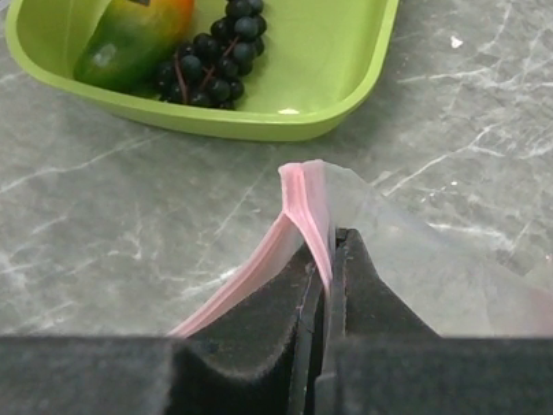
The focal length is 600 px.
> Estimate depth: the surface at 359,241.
roughly 13.3cm
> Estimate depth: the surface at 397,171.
roughly 46.9cm
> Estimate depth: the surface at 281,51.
roughly 50.9cm
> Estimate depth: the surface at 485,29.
roughly 51.0cm
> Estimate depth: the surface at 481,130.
roughly 47.5cm
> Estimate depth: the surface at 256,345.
roughly 7.9cm
